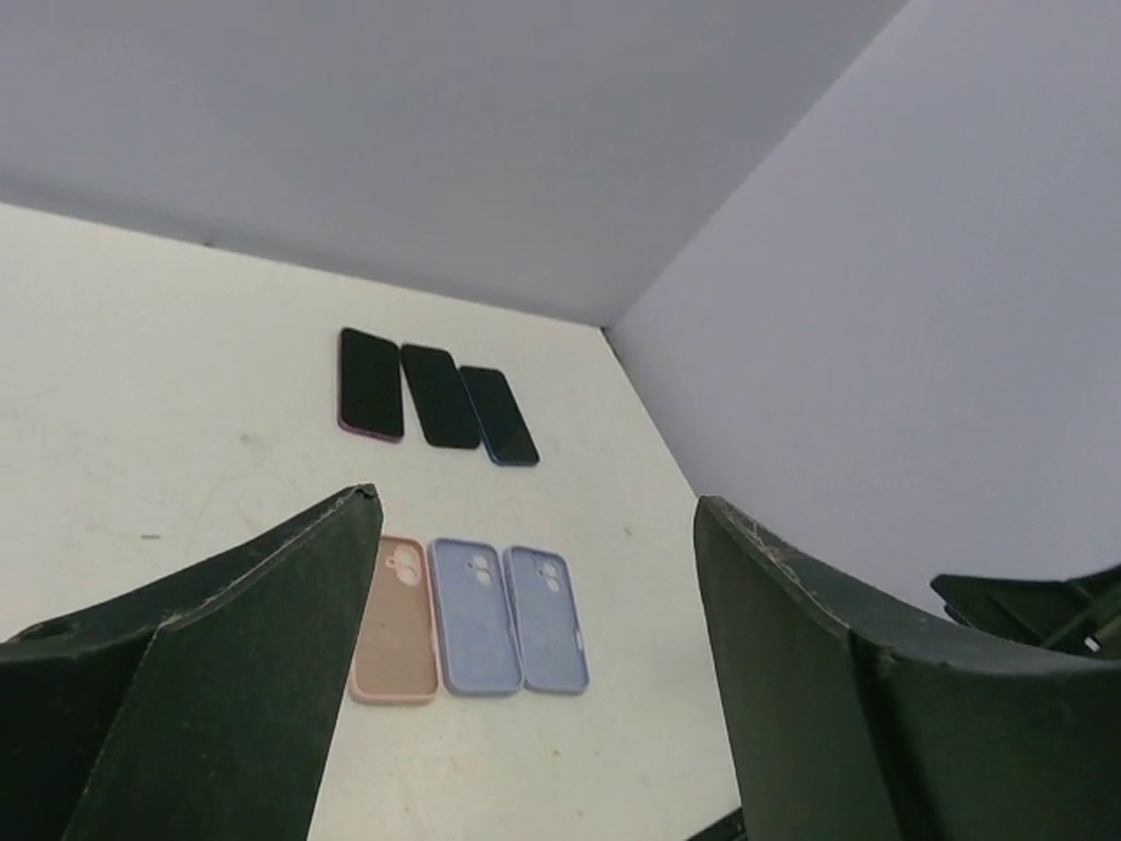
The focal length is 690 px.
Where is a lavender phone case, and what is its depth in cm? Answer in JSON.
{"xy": [480, 661], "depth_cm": 60.5}
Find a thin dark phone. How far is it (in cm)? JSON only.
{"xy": [508, 437], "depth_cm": 82.0}
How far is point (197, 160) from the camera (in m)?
0.68
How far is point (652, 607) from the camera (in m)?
0.79
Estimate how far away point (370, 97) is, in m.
0.69
